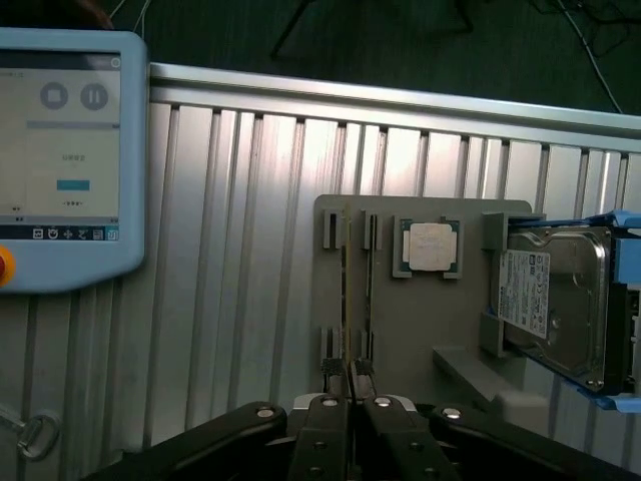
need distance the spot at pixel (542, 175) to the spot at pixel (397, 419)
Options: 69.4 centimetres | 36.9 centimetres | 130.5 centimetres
36.9 centimetres
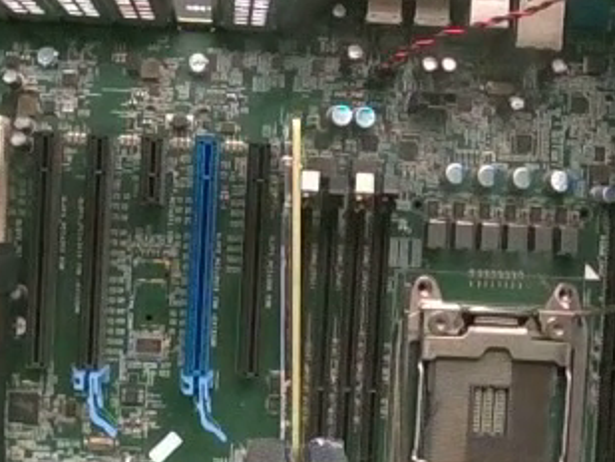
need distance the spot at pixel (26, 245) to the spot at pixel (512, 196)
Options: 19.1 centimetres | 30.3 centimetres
19.1 centimetres
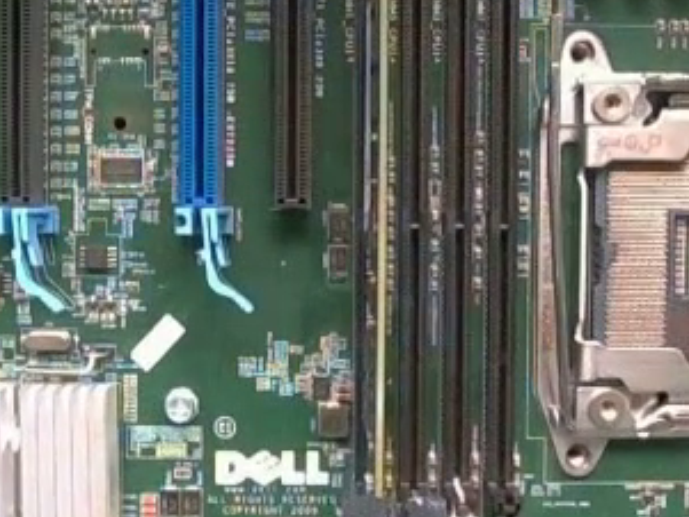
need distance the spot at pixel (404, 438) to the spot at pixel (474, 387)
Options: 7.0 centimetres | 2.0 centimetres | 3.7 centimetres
2.0 centimetres
